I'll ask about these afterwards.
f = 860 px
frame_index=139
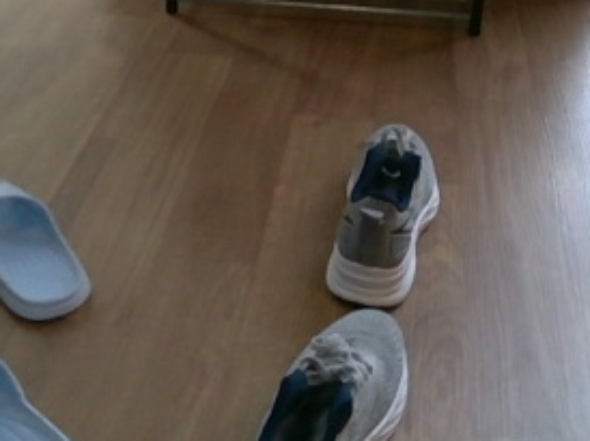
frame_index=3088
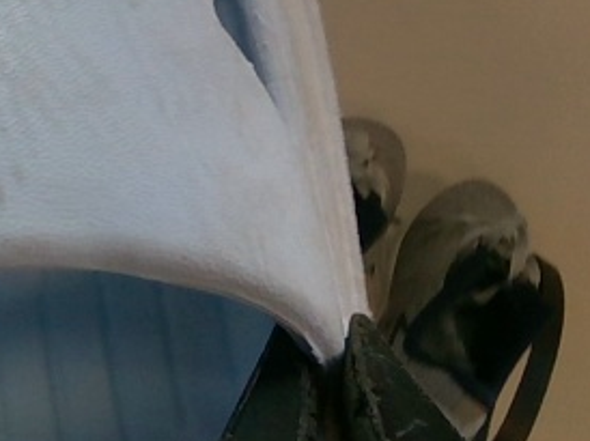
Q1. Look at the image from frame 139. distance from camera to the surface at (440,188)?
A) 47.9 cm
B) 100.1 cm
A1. B

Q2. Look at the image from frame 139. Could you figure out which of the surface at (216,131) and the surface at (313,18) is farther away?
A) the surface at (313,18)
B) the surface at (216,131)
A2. A

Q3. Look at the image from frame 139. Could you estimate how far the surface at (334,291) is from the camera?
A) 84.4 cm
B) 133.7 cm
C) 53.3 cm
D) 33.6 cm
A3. A

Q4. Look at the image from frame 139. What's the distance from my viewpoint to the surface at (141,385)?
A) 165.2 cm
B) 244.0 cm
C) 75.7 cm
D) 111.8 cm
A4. C

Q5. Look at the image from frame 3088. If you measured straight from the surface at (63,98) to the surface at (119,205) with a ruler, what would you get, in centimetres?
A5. 1.1 cm

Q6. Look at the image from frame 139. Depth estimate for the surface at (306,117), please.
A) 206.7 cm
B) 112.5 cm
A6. B

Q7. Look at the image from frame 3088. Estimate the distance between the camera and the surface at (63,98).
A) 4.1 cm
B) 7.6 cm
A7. B

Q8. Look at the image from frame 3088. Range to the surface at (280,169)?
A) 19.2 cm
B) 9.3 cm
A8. B

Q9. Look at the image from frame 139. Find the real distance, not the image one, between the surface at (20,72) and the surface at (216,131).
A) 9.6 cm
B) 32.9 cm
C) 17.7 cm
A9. B

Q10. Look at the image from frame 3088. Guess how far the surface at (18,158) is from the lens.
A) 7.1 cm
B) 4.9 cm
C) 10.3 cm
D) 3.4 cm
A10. A

